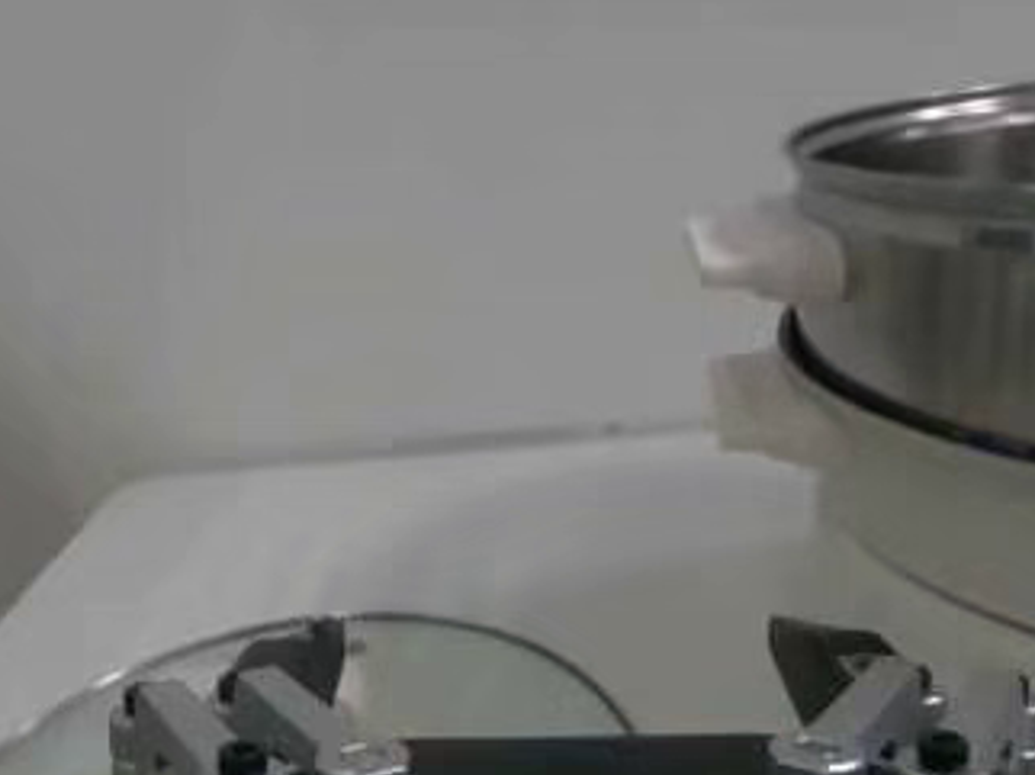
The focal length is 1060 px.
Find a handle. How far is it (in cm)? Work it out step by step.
Position in the image: (769, 255)
Edge pixels: (692, 250), (843, 250)
Span in pixels = 843 - 692 = 151 px
Real span ~ 4.7 cm
Distance from the camera = focal length * real span / span in pixels = 1060 * 4.7 / 151 = 33.0 cm
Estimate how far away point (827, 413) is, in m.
0.34
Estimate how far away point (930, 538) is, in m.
0.31
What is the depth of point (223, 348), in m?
0.71
